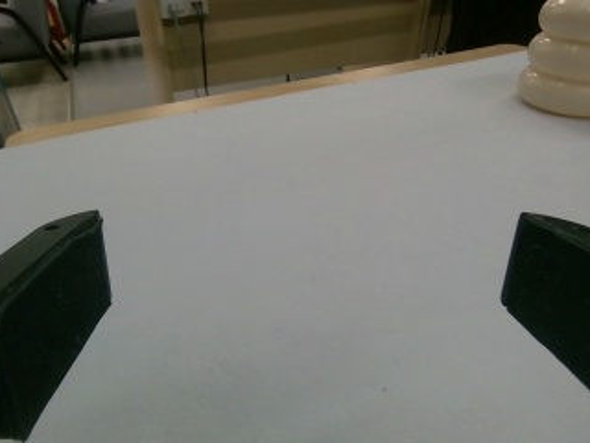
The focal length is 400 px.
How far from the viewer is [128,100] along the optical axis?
241.9 cm

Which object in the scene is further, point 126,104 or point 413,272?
point 126,104

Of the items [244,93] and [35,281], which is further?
[244,93]

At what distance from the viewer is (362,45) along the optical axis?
1725 mm

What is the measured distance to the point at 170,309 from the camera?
0.203m

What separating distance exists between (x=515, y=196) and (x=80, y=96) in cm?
282.7

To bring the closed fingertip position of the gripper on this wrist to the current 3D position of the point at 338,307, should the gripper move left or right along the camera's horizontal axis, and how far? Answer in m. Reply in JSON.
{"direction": "right", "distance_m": 0.021}

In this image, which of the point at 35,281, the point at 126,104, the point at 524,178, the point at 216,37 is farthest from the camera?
the point at 126,104

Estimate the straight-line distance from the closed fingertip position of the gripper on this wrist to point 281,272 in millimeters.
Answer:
118

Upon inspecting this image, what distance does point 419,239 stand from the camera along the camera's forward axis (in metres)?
0.252

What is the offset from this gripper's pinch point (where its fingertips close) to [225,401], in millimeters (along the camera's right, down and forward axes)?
(-30, 72, 52)

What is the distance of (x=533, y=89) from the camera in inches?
16.15

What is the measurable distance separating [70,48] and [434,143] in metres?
3.783

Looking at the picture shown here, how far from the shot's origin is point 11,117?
159.9cm

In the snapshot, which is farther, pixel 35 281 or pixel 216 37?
pixel 216 37

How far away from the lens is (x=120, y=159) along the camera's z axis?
33.4 centimetres

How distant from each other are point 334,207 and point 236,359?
133mm

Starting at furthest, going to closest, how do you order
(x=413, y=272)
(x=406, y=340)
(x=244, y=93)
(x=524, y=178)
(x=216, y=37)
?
1. (x=216, y=37)
2. (x=244, y=93)
3. (x=524, y=178)
4. (x=413, y=272)
5. (x=406, y=340)

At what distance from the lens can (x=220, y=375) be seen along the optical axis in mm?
173

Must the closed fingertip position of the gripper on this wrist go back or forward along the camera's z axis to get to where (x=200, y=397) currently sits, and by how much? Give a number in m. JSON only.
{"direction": "forward", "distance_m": 0.053}

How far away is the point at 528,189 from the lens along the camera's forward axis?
300 mm

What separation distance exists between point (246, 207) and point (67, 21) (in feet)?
12.025

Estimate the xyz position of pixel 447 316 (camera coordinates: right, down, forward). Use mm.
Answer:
(74, 47, 203)

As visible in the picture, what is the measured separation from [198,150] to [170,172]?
0.041 m

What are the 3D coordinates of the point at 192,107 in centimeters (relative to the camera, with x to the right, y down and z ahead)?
(-12.7, -14.0, 48.5)

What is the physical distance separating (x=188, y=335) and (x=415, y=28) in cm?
187.7

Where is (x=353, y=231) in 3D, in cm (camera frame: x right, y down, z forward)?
(3.6, 0.6, 25.8)
